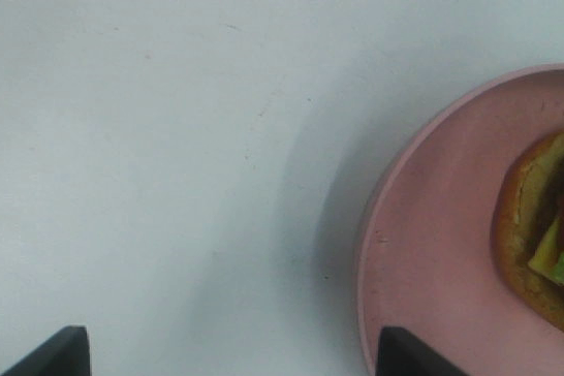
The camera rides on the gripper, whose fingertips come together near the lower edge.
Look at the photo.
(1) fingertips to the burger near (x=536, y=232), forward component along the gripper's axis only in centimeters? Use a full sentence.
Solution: Along the gripper's pointing direction, the burger near (x=536, y=232) lies ahead of the fingertips by 10.7cm.
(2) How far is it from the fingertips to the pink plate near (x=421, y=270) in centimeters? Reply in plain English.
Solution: Straight-line range from the fingertips to the pink plate near (x=421, y=270): 16.5cm.
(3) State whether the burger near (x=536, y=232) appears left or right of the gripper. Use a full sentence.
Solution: Compared with the jaws, the burger near (x=536, y=232) is off to the right.
